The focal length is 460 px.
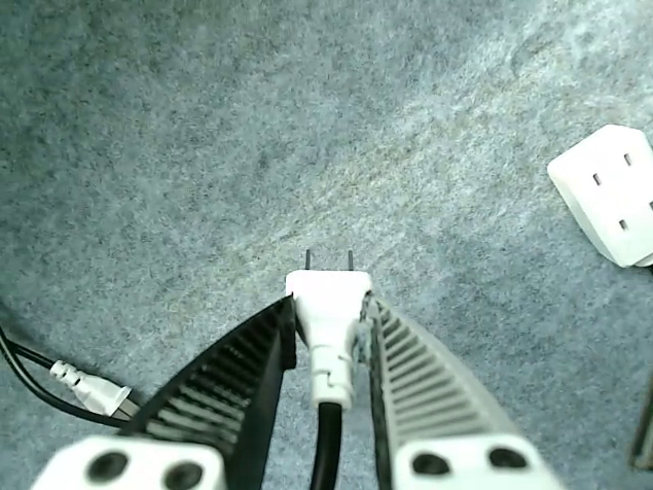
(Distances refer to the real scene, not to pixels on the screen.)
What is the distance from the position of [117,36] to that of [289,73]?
0.07 meters

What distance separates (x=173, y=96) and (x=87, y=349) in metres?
0.14

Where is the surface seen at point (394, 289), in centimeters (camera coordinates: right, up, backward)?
(3.1, -2.0, -20.8)

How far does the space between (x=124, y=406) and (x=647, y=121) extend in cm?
26.8

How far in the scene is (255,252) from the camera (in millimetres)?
212

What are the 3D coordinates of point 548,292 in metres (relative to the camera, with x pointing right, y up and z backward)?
(0.096, -0.021, -0.201)

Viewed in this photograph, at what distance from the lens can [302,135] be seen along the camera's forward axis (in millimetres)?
194

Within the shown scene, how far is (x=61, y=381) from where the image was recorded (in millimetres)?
235

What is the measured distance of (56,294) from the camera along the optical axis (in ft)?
0.76

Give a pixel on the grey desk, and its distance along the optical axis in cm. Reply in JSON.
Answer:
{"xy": [204, 131], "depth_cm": 19.9}

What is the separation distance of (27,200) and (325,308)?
0.17 meters

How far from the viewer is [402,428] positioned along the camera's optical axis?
0.08 m

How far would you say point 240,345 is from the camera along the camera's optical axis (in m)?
0.11

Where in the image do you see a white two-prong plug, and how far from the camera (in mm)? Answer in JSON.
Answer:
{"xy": [328, 313], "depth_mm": 126}

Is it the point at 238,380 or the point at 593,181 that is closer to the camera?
the point at 238,380

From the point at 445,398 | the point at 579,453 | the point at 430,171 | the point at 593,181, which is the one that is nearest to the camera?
the point at 445,398

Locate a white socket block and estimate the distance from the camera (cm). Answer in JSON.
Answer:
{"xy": [610, 194], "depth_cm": 16.7}

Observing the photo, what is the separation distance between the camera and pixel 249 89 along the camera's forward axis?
0.629 ft

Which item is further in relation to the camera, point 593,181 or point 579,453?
point 579,453

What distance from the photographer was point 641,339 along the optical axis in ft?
0.66
